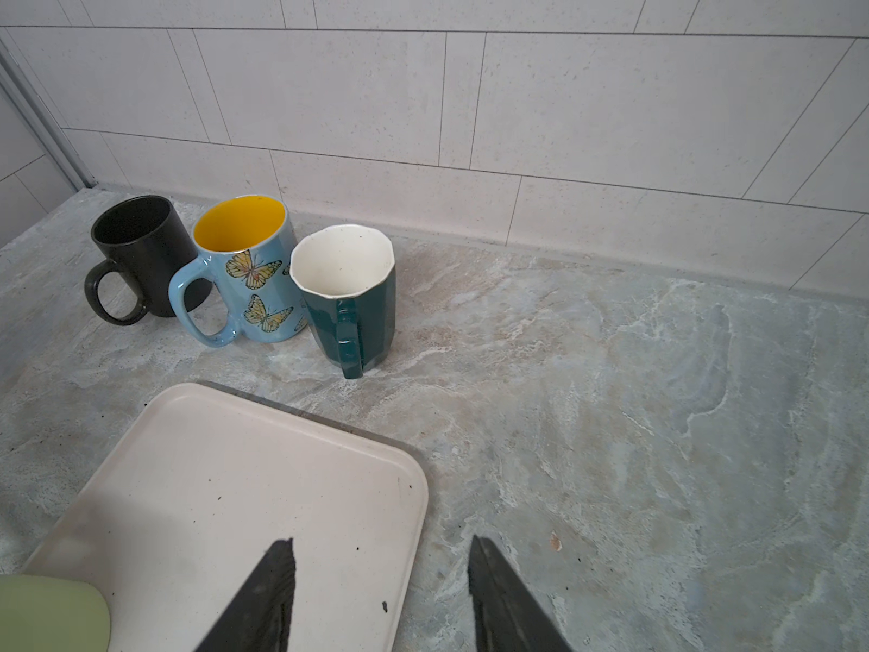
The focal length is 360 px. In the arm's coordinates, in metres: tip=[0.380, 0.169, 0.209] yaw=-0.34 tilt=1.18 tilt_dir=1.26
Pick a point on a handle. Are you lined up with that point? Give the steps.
Handle: pixel (107, 265)
Where the gripper would land, going straight down: (400, 636)
Offset right in the image ≈ -0.273 m
Offset up in the image ≈ 0.275 m
Image right, in the arm's axes = (cos(yaw), sin(yaw)) = (cos(-0.34), sin(-0.34)) = (0.943, -0.333)
Image up, in the arm's axes = (-sin(yaw), cos(yaw)) = (0.333, 0.943)
Move = offset right × image right + offset up × image up = -0.273 × (0.943, -0.333) + 0.275 × (0.333, 0.943) = (-0.166, 0.350) m
Goal = tip + move = (0.380, 0.169) + (-0.166, 0.350) = (0.214, 0.519) m
Distance to move = √((-0.166)² + 0.350²) = 0.387 m
Lined up (within 0.02 m)? 0.387 ≥ 0.02, so no
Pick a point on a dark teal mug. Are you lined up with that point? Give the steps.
Dark teal mug: pixel (342, 261)
Where the gripper would land, going straight down: (400, 636)
Offset right in the image ≈ -0.038 m
Offset up in the image ≈ 0.244 m
Image right, in the arm's axes = (cos(yaw), sin(yaw)) = (cos(-0.34), sin(-0.34)) = (0.943, -0.333)
Image up, in the arm's axes = (-sin(yaw), cos(yaw)) = (0.333, 0.943)
Move = offset right × image right + offset up × image up = -0.038 × (0.943, -0.333) + 0.244 × (0.333, 0.943) = (0.045, 0.243) m
Goal = tip + move = (0.380, 0.169) + (0.045, 0.243) = (0.425, 0.412) m
Distance to move = √(0.045² + 0.243²) = 0.247 m
Lined up (within 0.02 m)? 0.247 ≥ 0.02, so no
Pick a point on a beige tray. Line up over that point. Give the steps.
Beige tray: pixel (223, 476)
Where the gripper would land, going straight down: (400, 636)
Offset right in the image ≈ -0.145 m
Offset up in the image ≈ 0.104 m
Image right, in the arm's axes = (cos(yaw), sin(yaw)) = (cos(-0.34), sin(-0.34)) = (0.943, -0.333)
Image up, in the arm's axes = (-sin(yaw), cos(yaw)) = (0.333, 0.943)
Move = offset right × image right + offset up × image up = -0.145 × (0.943, -0.333) + 0.104 × (0.333, 0.943) = (-0.102, 0.146) m
Goal = tip + move = (0.380, 0.169) + (-0.102, 0.146) = (0.278, 0.315) m
Distance to move = √((-0.102)² + 0.146²) = 0.178 m
Already lined up (within 0.02 m)? 0.178 ≥ 0.02, so no
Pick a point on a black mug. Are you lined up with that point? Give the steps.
Black mug: pixel (143, 240)
Where the gripper would land, going straight down: (400, 636)
Offset right in the image ≈ -0.233 m
Offset up in the image ≈ 0.286 m
Image right, in the arm's axes = (cos(yaw), sin(yaw)) = (cos(-0.34), sin(-0.34)) = (0.943, -0.333)
Image up, in the arm's axes = (-sin(yaw), cos(yaw)) = (0.333, 0.943)
Move = offset right × image right + offset up × image up = -0.233 × (0.943, -0.333) + 0.286 × (0.333, 0.943) = (-0.124, 0.347) m
Goal = tip + move = (0.380, 0.169) + (-0.124, 0.347) = (0.256, 0.516) m
Distance to move = √((-0.124)² + 0.347²) = 0.368 m
Lined up (within 0.02 m)? 0.368 ≥ 0.02, so no
